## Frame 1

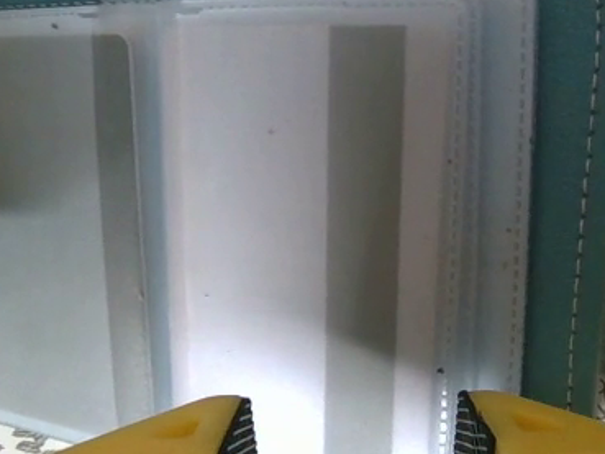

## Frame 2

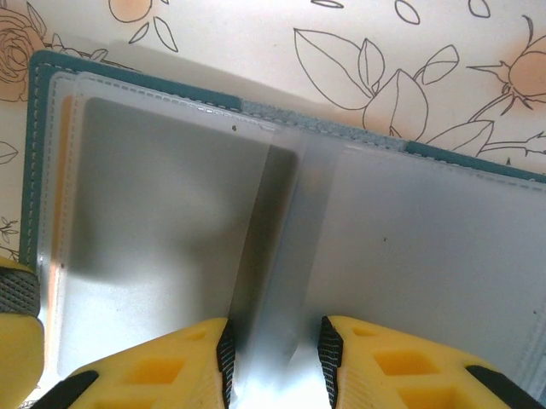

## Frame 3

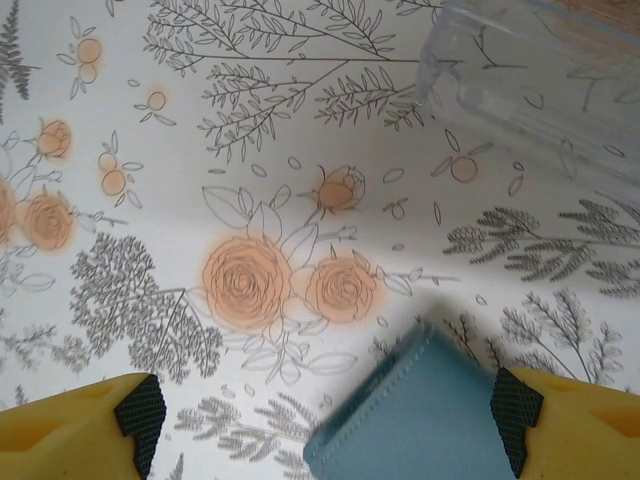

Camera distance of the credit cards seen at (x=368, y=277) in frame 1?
10.3 centimeters

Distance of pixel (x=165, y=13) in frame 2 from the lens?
8.7 centimeters

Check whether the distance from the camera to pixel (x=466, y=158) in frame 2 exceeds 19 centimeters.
no

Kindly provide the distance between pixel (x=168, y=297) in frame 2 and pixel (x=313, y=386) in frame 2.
4.8 centimeters

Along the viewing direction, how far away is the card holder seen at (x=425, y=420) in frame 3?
13.8 centimeters

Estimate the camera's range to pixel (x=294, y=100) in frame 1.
10.3 centimeters

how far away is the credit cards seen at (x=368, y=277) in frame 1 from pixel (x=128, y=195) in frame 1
5.2 centimeters

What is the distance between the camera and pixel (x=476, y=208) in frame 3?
14.3 centimeters

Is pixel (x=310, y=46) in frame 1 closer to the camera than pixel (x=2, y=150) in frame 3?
yes

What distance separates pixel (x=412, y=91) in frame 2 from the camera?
8.1 centimeters

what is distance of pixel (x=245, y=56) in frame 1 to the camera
10.6 centimeters

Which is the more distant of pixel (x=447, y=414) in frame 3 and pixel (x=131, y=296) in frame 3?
pixel (x=131, y=296) in frame 3

